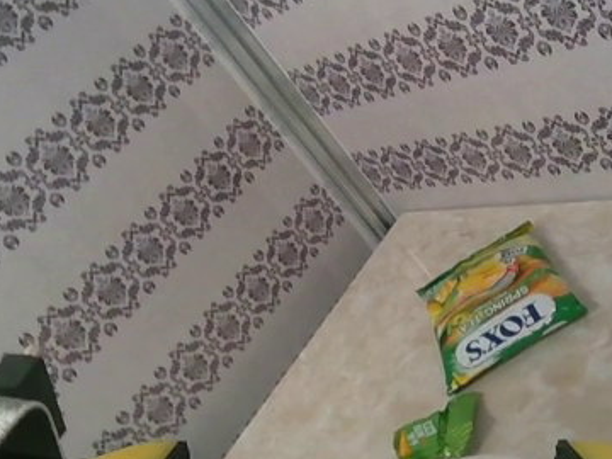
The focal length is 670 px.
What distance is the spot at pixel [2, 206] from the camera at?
0.683 m.
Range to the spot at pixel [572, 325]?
0.547 m.
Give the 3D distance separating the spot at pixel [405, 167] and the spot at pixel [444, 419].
0.358 m.
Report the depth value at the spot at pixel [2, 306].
0.681 m.
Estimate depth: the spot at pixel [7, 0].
0.687 m.
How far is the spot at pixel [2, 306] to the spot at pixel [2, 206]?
0.098 m.
